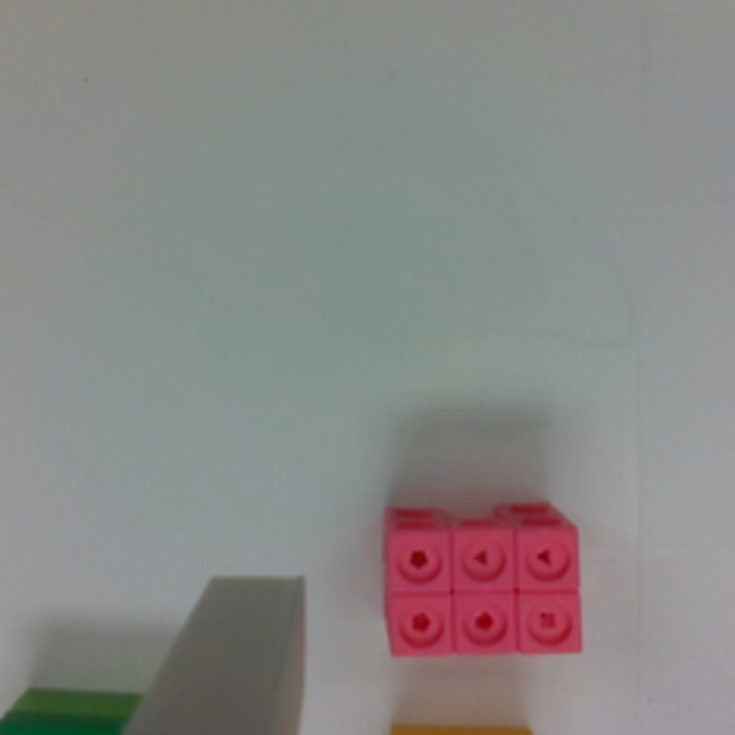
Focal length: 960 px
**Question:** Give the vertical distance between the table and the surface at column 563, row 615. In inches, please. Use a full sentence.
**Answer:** Relative to the table, the height of the surface at column 563, row 615 is 1.4 inches.

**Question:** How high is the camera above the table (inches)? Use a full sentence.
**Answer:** The camera is 13.0 inches above the table.

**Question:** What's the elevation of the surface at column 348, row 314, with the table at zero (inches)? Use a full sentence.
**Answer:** The surface at column 348, row 314 is 0.0 inches above the table.

